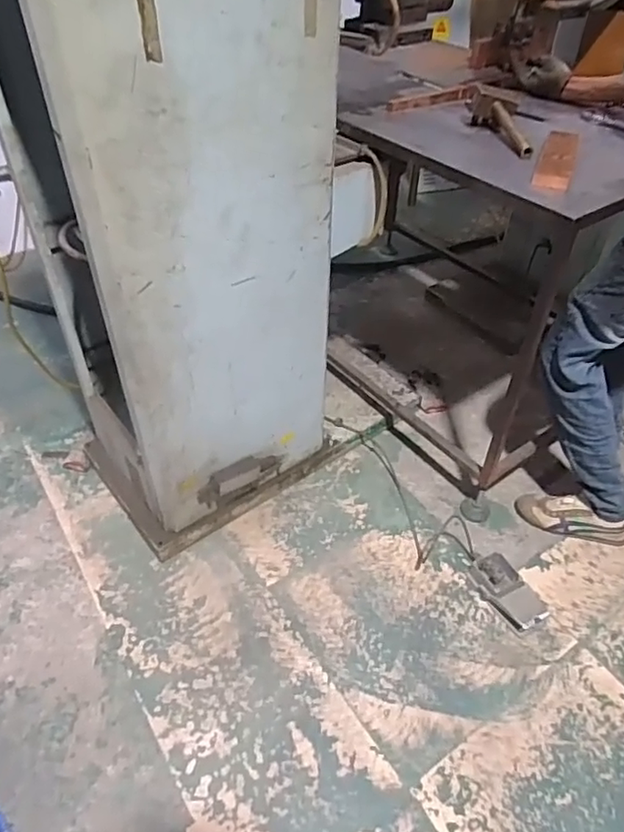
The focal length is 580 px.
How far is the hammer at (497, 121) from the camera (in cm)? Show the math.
Edge pixels: (468, 105), (532, 149)
Physical size parallel to the image plane: about 16.8 cm
Size in pixels = sqrt((532 - 468)^2 + (149 - 105)^2) = 78 px
Depth = focal length * physical size / size in pixels = 580 * 16.8 / 78 = 124.9 cm
